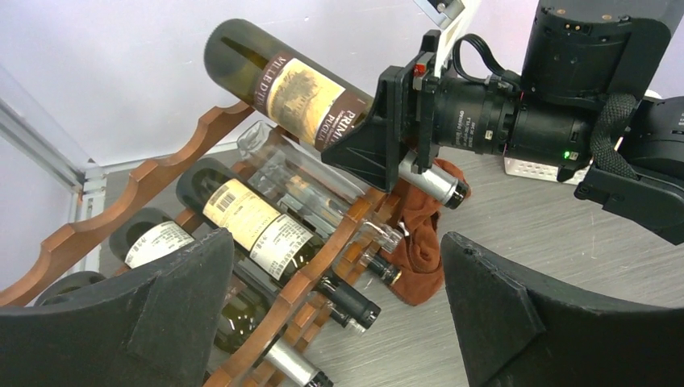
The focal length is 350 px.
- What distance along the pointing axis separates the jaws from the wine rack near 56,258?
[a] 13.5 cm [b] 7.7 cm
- [b]
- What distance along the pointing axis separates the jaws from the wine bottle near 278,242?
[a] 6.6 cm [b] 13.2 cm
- [b]
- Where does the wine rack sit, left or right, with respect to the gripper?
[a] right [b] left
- [b]
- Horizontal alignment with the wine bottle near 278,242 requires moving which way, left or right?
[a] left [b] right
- [a]
